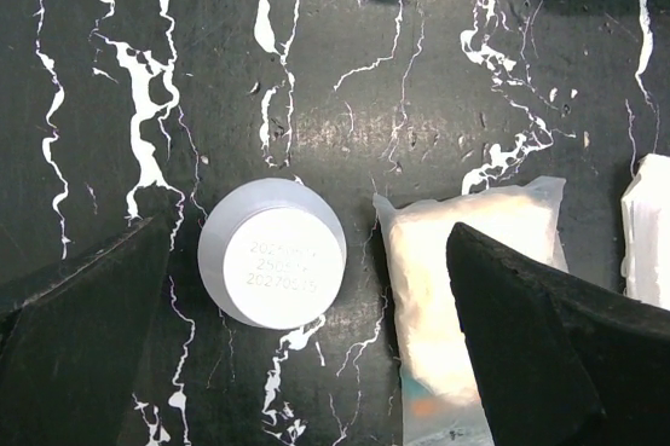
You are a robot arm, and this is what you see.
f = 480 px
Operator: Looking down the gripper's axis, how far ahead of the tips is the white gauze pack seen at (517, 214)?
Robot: 39 mm
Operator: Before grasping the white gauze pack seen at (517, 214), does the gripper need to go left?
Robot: no
